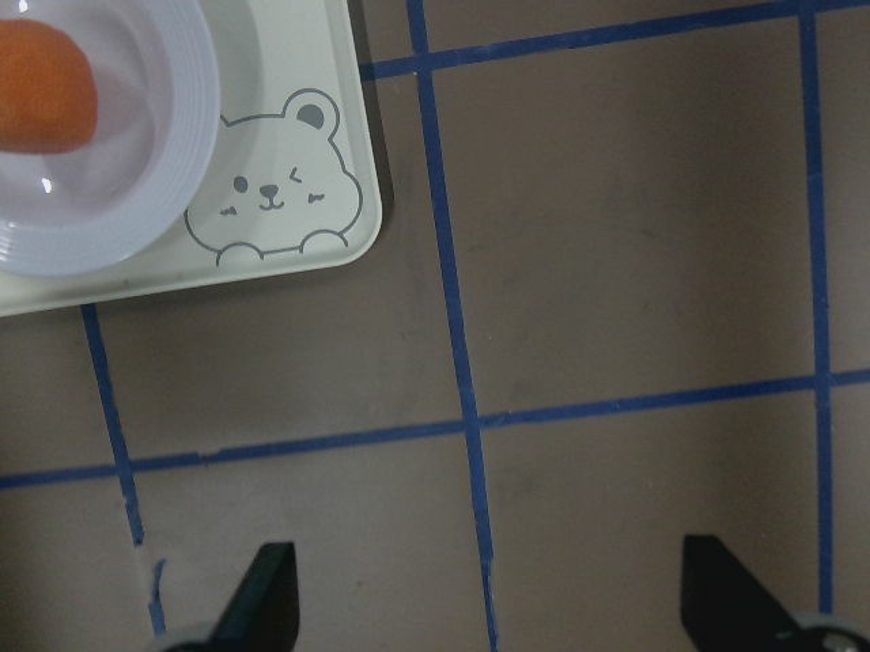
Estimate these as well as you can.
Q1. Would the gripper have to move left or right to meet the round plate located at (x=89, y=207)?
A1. Left.

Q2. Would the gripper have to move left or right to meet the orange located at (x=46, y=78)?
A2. Left.

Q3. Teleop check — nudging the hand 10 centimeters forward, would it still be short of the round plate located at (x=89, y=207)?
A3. Yes.

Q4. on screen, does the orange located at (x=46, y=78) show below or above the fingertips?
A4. Above.

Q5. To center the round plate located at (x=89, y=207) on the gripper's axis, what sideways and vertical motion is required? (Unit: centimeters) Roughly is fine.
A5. Left by 24 centimeters, up by 11 centimeters.

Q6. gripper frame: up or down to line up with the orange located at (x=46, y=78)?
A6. Up.

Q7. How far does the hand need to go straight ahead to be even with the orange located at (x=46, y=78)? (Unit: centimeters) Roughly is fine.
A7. Roughly 20 centimeters.

